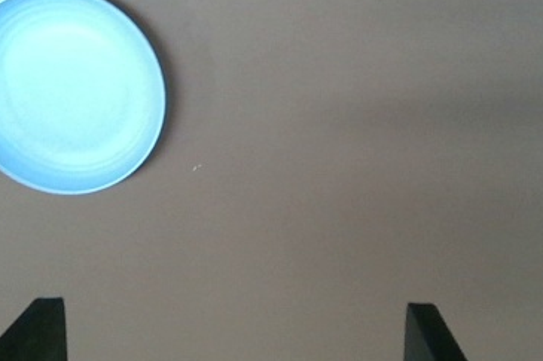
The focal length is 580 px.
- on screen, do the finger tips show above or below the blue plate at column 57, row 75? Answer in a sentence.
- In the 2D image, the finger tips are below the blue plate at column 57, row 75.
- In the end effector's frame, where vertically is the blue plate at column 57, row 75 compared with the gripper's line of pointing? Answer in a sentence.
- The TCP, moving up or down in the tool frame to center on the blue plate at column 57, row 75, needs to go 0.069m up.
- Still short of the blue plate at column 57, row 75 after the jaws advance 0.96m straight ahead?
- no
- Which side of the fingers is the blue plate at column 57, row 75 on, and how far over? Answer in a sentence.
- Relative to the jaws, the side-to-side position of the blue plate at column 57, row 75 is 0.197m to the left.
